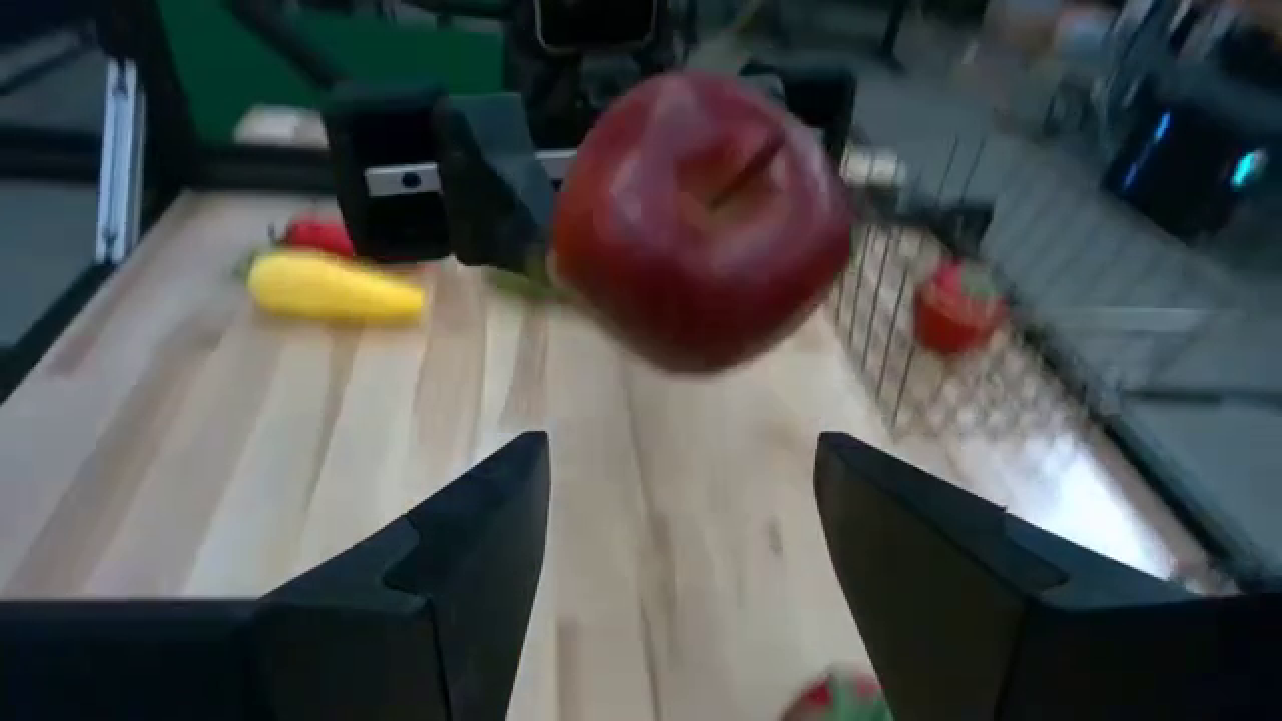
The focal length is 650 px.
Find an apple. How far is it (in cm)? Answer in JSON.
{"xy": [702, 217], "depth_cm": 12.4}
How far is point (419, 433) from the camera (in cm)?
40.2
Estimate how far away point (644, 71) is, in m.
0.238
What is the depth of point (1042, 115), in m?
3.737
